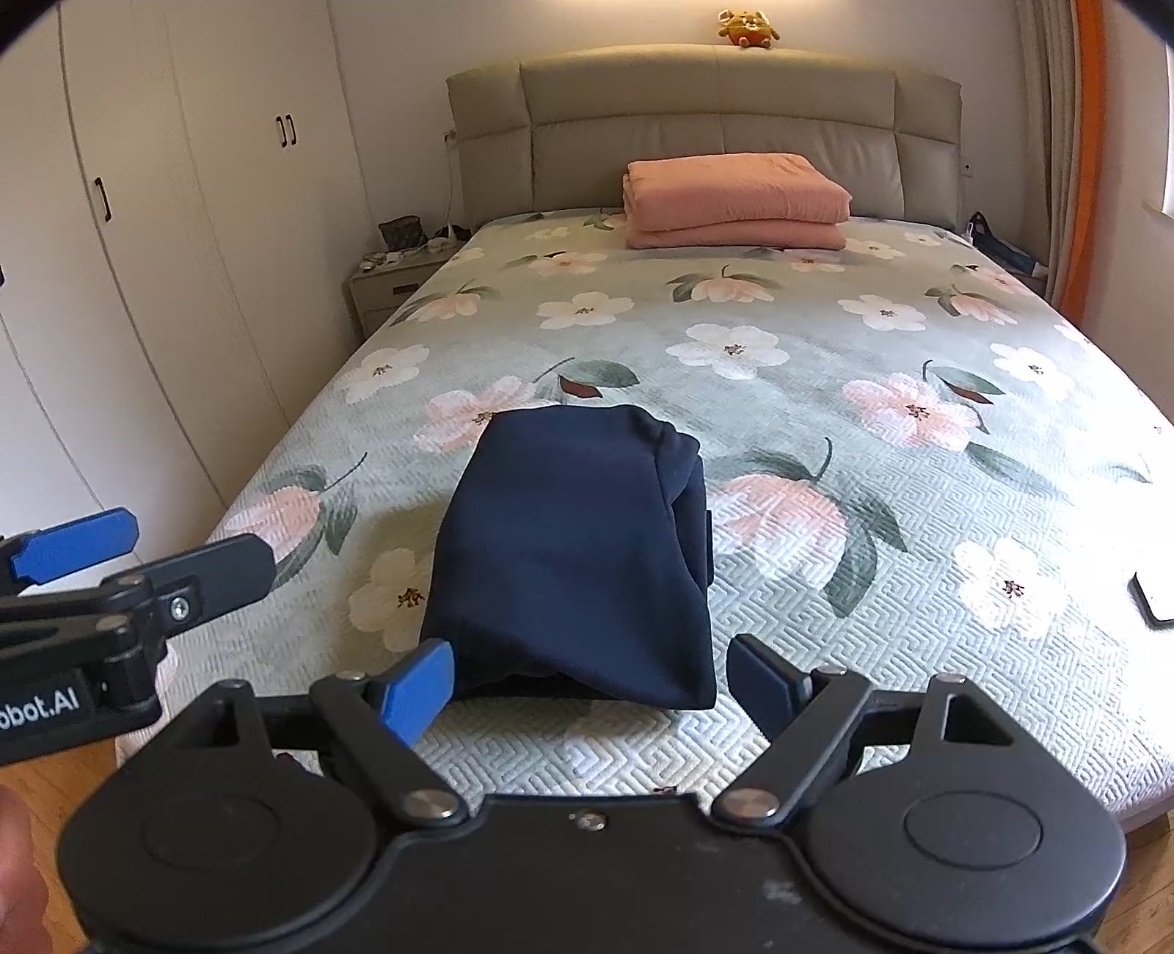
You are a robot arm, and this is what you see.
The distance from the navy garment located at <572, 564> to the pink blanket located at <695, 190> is 1.26 meters.
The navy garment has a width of 0.25 meters.
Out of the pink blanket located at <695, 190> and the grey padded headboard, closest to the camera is the pink blanket.
